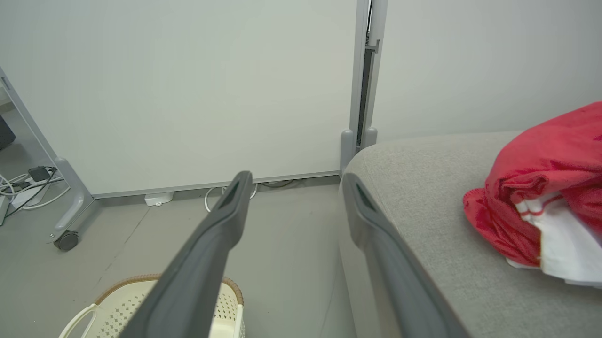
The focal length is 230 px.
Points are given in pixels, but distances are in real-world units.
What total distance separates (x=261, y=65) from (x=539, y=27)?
0.781m

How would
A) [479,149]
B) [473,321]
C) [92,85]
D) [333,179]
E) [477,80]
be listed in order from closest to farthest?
[473,321], [479,149], [92,85], [477,80], [333,179]

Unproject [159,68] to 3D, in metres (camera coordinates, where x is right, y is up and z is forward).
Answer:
(-0.370, 0.264, 0.600)

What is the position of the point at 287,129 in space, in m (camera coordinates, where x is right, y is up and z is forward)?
(-0.036, 0.121, 0.728)

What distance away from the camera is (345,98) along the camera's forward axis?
2.259 feet

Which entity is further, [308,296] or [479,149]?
[308,296]

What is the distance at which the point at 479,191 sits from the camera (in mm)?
255

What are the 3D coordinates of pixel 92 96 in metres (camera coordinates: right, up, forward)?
(-0.578, 0.200, 0.623)

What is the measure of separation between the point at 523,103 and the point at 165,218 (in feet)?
4.168

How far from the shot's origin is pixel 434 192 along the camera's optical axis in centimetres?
31.1

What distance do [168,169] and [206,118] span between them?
24.5 centimetres

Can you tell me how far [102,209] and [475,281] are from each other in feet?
3.708

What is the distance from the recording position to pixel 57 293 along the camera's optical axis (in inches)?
22.96

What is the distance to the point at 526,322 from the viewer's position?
0.573ft

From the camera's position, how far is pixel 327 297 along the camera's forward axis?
550mm

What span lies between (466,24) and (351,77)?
1.080 ft

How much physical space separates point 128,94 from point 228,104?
0.277 metres

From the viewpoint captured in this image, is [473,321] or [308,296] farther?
[308,296]

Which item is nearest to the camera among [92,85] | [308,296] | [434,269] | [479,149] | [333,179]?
[434,269]

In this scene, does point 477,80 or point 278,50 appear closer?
point 278,50

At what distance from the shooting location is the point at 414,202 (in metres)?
0.307

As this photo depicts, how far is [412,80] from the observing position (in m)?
0.669

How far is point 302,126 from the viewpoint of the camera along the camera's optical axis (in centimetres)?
72.9
